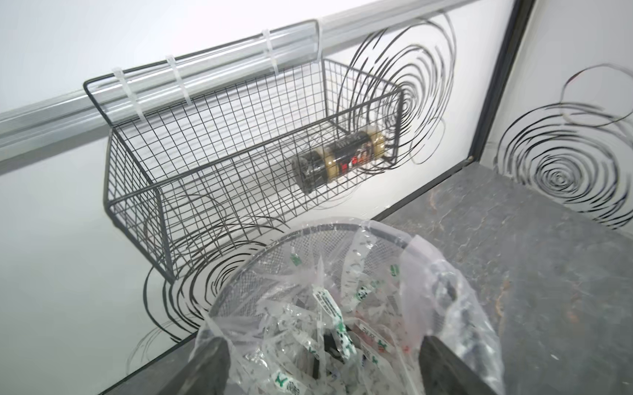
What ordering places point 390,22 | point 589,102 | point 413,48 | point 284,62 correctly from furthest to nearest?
1. point 589,102
2. point 413,48
3. point 390,22
4. point 284,62

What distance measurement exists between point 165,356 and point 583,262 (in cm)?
83.5

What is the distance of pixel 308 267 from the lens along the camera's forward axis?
0.30 m

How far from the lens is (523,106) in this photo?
61.6cm

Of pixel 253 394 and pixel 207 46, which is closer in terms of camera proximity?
pixel 253 394

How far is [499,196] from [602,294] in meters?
0.26

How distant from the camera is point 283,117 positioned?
380mm

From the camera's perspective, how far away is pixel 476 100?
644 mm

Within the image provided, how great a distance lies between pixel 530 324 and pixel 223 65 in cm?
60.6

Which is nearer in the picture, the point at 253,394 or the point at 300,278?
the point at 253,394

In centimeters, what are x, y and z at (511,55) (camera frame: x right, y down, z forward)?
(45.9, -31.3, 57.9)

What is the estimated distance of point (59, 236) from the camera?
32.9 cm

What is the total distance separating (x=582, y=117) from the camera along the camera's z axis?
0.53 m

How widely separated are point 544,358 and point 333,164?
0.46 meters

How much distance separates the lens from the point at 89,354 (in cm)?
43.0

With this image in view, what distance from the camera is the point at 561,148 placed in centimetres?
58.0

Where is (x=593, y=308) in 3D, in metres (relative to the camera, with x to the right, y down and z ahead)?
(0.485, 0.182, 0.413)

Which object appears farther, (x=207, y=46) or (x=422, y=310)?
(x=207, y=46)

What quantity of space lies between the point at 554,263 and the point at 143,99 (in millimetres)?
726

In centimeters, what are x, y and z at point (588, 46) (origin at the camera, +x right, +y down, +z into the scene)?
(53.6, -27.8, 48.1)

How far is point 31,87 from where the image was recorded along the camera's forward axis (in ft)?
0.79

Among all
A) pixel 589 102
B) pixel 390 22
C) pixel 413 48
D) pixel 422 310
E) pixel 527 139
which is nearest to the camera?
pixel 422 310

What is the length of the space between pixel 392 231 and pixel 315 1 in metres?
0.29
